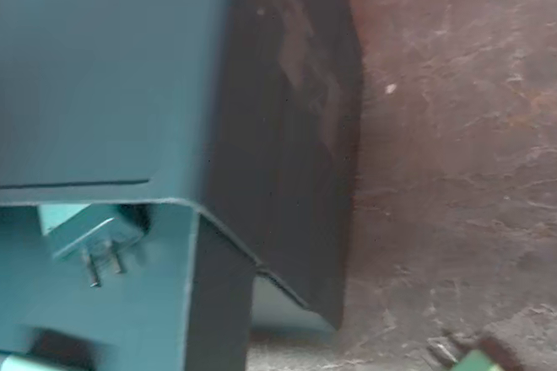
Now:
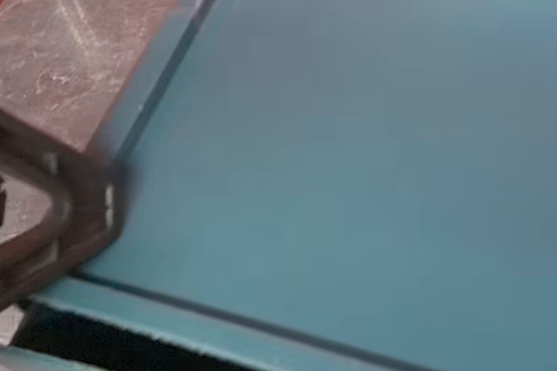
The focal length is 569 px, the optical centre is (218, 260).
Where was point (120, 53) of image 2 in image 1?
out of view
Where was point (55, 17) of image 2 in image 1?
out of view
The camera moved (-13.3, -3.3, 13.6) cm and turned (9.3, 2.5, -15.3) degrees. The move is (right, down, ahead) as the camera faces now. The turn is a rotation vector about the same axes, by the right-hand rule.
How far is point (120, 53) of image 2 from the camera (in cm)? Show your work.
Same point in image 1: out of view, so can't triangulate
Estimated depth: about 53.6 cm
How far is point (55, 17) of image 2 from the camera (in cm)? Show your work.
Same point in image 1: out of view, so can't triangulate
Estimated depth: about 59.7 cm
